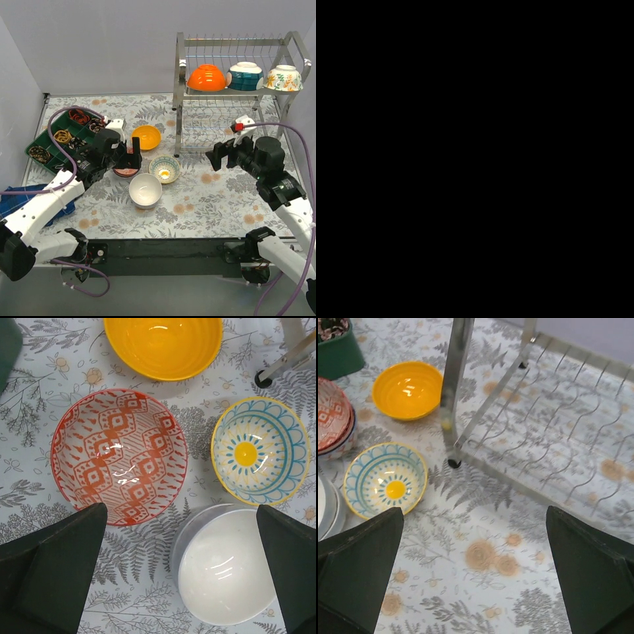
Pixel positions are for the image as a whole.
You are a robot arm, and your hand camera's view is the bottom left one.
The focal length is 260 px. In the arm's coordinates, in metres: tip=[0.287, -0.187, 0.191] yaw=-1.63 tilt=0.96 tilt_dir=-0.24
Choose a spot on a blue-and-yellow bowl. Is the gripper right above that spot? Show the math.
Blue-and-yellow bowl: pixel (261, 451)
Going straight down, the gripper lands at: (156, 503)
Gap right in the picture ≈ 0.142 m
Gap up in the picture ≈ 0.064 m
Picture right, in the arm's axes = (cos(yaw), sin(yaw)) = (cos(-1.63), sin(-1.63)) = (-0.059, -0.998)
Picture up, in the arm's axes = (-sin(yaw), cos(yaw)) = (0.998, -0.059)
Move = gap right × picture right + gap up × picture up = 0.142 × (-0.059, -0.998) + 0.064 × (0.998, -0.059) = (0.055, -0.145) m
Goal = tip + move = (0.287, -0.187) + (0.055, -0.145) = (0.342, -0.332) m
Length of the move = √(0.055² + (-0.145)²) = 0.155 m
Lined up (within 0.02 m)? 0.155 ≥ 0.02, so no
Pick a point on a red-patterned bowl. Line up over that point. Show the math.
Red-patterned bowl: pixel (118, 456)
Going straight down, the gripper lands at: (156, 503)
Gap right in the picture ≈ -0.037 m
Gap up in the picture ≈ 0.046 m
Picture right, in the arm's axes = (cos(yaw), sin(yaw)) = (cos(-1.63), sin(-1.63)) = (-0.059, -0.998)
Picture up, in the arm's axes = (-sin(yaw), cos(yaw)) = (0.998, -0.059)
Move = gap right × picture right + gap up × picture up = -0.037 × (-0.059, -0.998) + 0.046 × (0.998, -0.059) = (0.048, 0.034) m
Goal = tip + move = (0.287, -0.187) + (0.048, 0.034) = (0.335, -0.153) m
Length of the move = √(0.048² + 0.034²) = 0.059 m
Already lined up (within 0.02 m)? 0.059 ≥ 0.02, so no
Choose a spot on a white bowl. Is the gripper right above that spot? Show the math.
White bowl: pixel (223, 563)
Going straight down, the gripper lands at: (156, 503)
Gap right in the picture ≈ 0.083 m
Gap up in the picture ≈ -0.071 m
Picture right, in the arm's axes = (cos(yaw), sin(yaw)) = (cos(-1.63), sin(-1.63)) = (-0.059, -0.998)
Picture up, in the arm's axes = (-sin(yaw), cos(yaw)) = (0.998, -0.059)
Move = gap right × picture right + gap up × picture up = 0.083 × (-0.059, -0.998) + (-0.071) × (0.998, -0.059) = (-0.076, -0.079) m
Goal = tip + move = (0.287, -0.187) + (-0.076, -0.079) = (0.211, -0.266) m
Length of the move = √((-0.076)² + (-0.079)²) = 0.110 m
Lined up (within 0.02 m)? 0.110 ≥ 0.02, so no
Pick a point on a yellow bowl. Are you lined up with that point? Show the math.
Yellow bowl: pixel (162, 344)
Going straight down, the gripper lands at: (156, 503)
Gap right in the picture ≈ 0.012 m
Gap up in the picture ≈ 0.186 m
Picture right, in the arm's axes = (cos(yaw), sin(yaw)) = (cos(-1.63), sin(-1.63)) = (-0.059, -0.998)
Picture up, in the arm's axes = (-sin(yaw), cos(yaw)) = (0.998, -0.059)
Move = gap right × picture right + gap up × picture up = 0.012 × (-0.059, -0.998) + 0.186 × (0.998, -0.059) = (0.185, -0.023) m
Goal = tip + move = (0.287, -0.187) + (0.185, -0.023) = (0.472, -0.210) m
Length of the move = √(0.185² + (-0.023)²) = 0.186 m
Lined up (within 0.02 m)? 0.186 ≥ 0.02, so no
